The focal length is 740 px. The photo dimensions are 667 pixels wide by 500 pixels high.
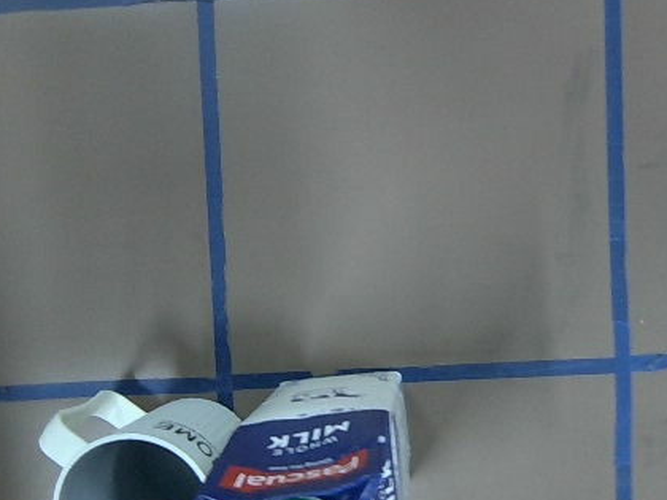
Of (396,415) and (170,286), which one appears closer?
(396,415)

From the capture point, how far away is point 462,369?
0.438 m

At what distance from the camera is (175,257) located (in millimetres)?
459

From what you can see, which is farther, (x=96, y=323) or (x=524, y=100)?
(x=96, y=323)

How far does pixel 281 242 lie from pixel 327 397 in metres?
0.113

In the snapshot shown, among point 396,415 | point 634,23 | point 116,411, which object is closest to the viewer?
point 396,415

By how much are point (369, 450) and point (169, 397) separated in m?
0.206

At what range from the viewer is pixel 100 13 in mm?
459

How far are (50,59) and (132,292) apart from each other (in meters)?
0.147

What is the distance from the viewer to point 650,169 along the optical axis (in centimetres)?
42.1

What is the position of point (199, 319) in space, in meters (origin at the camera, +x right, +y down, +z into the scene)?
(-0.081, 0.043, 0.458)

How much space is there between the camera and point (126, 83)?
459 millimetres

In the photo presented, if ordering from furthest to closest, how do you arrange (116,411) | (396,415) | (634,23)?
(116,411)
(634,23)
(396,415)

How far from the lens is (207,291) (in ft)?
1.499

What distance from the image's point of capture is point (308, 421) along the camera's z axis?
0.337m

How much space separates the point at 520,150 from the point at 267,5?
0.171 m

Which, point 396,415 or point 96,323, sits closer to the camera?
point 396,415

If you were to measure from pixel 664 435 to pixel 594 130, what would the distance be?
0.616 ft

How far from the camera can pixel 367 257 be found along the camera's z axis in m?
0.443

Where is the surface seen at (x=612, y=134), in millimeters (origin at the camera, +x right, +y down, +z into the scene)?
(163, -68, 423)

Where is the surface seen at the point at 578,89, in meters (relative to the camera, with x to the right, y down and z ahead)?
(0.143, -0.094, 0.425)

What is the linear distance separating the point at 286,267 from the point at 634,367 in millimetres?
218

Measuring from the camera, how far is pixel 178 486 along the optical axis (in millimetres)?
457
